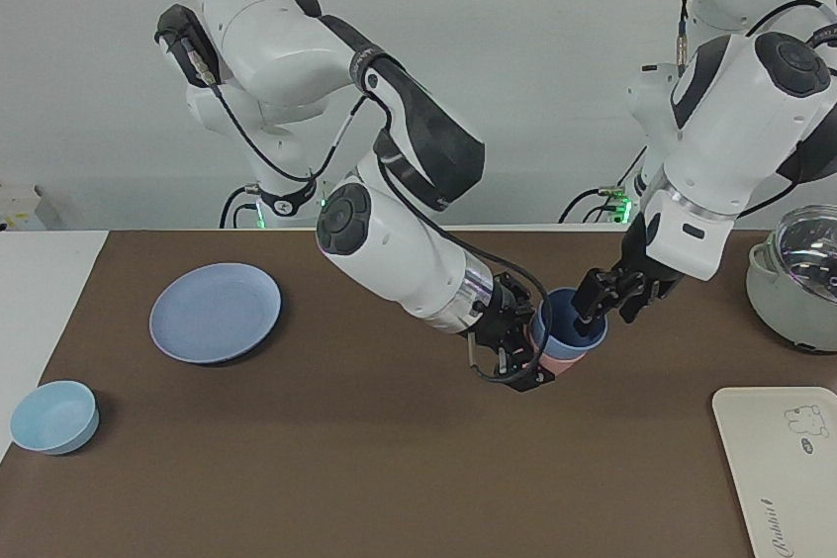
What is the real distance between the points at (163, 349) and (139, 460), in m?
0.204
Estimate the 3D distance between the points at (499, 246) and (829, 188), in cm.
142.8
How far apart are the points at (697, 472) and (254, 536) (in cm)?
66.9
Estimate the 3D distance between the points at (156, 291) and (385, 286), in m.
0.750
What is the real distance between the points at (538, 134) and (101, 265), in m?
1.202
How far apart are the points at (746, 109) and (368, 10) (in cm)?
128.6
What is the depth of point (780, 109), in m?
0.475
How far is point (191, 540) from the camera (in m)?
0.867
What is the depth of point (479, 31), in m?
1.547
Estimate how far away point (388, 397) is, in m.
1.012
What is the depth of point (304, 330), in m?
1.089
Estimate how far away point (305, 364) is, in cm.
104.6
